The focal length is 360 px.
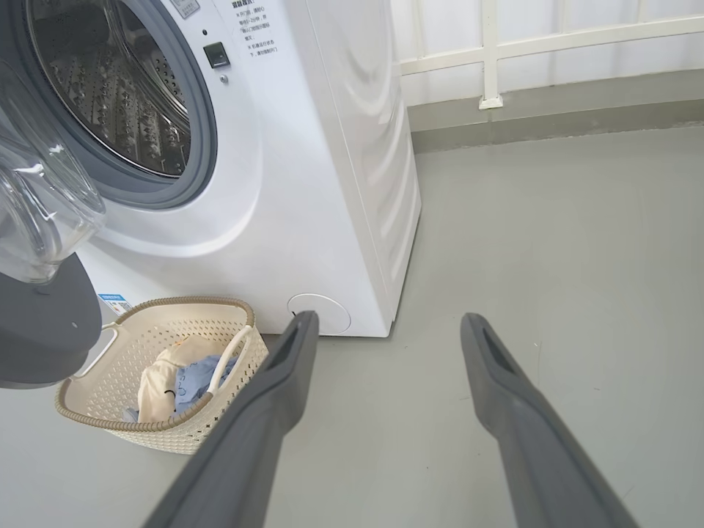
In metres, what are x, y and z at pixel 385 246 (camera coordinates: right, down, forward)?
(0.053, -0.027, 0.557)

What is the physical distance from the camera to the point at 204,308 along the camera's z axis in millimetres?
612

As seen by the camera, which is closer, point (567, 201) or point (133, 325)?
point (133, 325)

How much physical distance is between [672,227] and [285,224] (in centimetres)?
66.4

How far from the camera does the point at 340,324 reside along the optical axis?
57.8 centimetres

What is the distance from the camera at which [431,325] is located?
1.927 feet

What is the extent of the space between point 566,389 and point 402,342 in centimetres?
23.8

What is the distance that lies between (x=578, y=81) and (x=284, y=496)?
1.26 metres

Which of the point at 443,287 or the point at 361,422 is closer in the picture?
the point at 361,422

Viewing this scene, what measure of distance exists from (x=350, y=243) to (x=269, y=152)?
0.460 feet

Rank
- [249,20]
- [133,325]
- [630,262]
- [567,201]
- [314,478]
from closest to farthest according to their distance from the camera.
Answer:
[249,20] < [314,478] < [630,262] < [133,325] < [567,201]

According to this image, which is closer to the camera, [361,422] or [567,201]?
[361,422]

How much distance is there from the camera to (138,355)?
2.096 ft

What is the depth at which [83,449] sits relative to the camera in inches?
23.58

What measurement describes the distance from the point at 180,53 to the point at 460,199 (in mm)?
648

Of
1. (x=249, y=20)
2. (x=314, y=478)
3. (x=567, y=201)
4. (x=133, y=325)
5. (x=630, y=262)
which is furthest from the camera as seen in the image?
(x=567, y=201)

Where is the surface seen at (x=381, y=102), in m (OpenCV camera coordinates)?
(0.045, -0.243, 0.539)

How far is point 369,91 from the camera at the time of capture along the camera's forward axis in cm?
48.7

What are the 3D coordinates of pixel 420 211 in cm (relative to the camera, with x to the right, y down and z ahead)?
(16.2, -12.2, 83.8)

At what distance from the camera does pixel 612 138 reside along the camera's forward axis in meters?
0.86

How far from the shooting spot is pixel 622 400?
0.41 metres

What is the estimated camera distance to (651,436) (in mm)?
372
